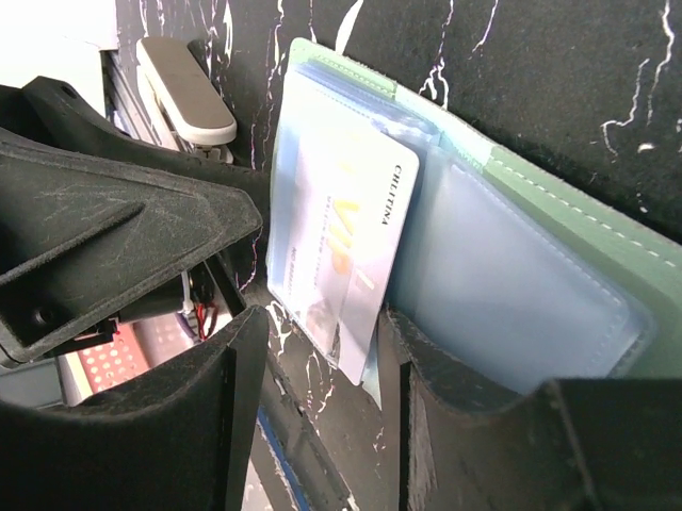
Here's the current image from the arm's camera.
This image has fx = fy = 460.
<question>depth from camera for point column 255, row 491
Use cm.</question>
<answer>33.8 cm</answer>
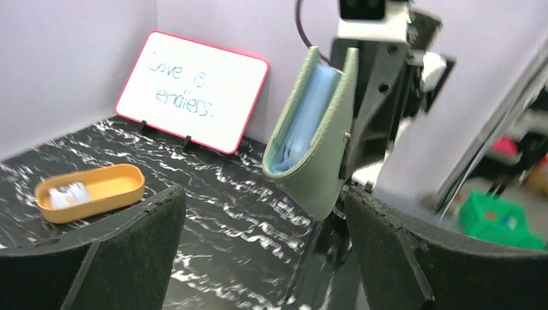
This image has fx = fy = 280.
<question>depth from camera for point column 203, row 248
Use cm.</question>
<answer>55.0 cm</answer>
